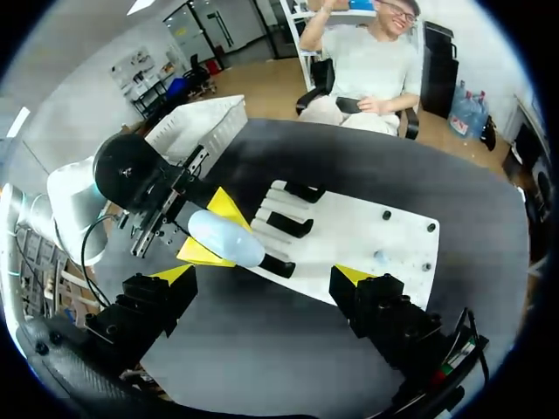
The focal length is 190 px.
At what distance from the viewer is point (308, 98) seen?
786 millimetres

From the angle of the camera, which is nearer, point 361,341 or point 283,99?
point 361,341

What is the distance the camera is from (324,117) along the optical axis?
0.569 metres

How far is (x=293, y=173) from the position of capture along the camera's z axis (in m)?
0.335

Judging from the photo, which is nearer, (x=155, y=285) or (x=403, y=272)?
(x=155, y=285)

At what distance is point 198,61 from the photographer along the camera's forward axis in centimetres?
338.4

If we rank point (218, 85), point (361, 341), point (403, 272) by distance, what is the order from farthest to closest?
point (218, 85)
point (403, 272)
point (361, 341)

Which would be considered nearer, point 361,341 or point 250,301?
point 361,341

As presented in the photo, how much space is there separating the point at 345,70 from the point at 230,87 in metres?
2.672

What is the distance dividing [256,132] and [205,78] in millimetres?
3349

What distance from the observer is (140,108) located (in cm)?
271.4

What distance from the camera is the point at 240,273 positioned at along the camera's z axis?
10.48 inches

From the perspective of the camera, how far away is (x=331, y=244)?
0.242 m

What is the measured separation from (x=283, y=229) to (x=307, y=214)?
48mm

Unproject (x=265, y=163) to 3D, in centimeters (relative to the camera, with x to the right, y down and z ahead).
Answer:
(-0.9, -8.1, 37.1)

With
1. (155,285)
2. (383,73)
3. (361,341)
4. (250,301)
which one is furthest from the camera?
(383,73)

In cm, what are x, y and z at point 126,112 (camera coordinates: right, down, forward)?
(-294.8, -188.8, 259.8)

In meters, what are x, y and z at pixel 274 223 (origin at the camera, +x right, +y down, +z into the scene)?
(0.007, 0.027, 0.260)

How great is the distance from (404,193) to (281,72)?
3.086 meters

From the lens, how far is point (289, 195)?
30.4 cm

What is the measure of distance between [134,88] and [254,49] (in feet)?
8.978

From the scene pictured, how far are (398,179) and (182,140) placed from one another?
0.628m

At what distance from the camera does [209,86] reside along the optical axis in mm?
2758
